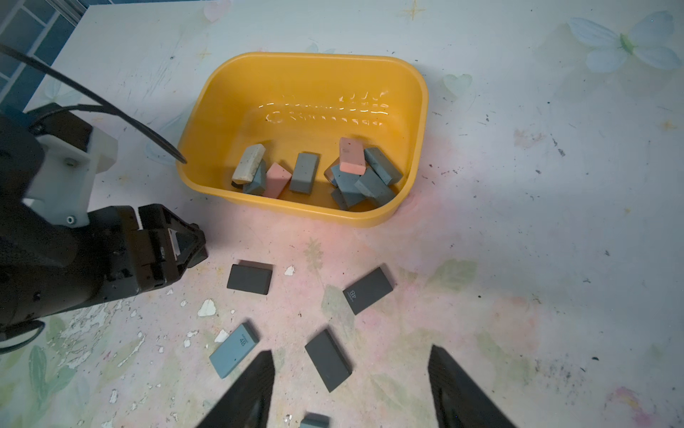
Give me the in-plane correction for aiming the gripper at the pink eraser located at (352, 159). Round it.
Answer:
Right 1 centimeter, up 3 centimeters.
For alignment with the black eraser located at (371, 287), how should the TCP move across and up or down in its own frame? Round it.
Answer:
The in-plane displacement from the gripper axis to the black eraser located at (371, 287) amounts to 3 centimeters right and 7 centimeters down.
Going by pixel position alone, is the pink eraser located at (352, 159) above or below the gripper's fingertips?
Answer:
The pink eraser located at (352, 159) appears above the gripper's fingertips in the photo.
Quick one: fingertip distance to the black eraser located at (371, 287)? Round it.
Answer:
15 centimeters.
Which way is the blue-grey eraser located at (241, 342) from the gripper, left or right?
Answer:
Left.
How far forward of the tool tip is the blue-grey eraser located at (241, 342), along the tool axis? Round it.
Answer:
10 centimeters.
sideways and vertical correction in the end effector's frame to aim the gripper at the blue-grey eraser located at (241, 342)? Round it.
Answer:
The gripper should go 11 centimeters left and 12 centimeters down.
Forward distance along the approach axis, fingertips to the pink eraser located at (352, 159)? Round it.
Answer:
18 centimeters.
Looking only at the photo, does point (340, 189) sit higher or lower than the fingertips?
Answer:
In the photo, point (340, 189) appears higher than the fingertips.
